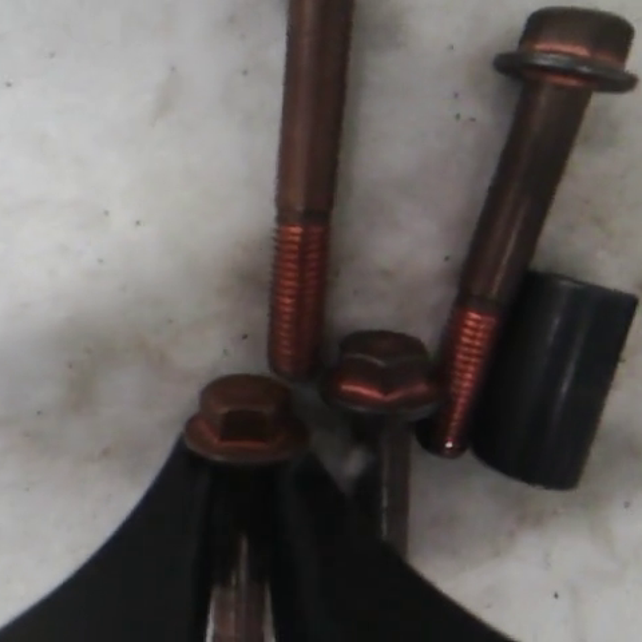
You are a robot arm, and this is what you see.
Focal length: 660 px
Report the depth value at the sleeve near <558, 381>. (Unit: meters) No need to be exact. About 0.10 m
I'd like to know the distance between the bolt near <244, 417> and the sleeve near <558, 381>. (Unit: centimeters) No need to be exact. About 5 cm
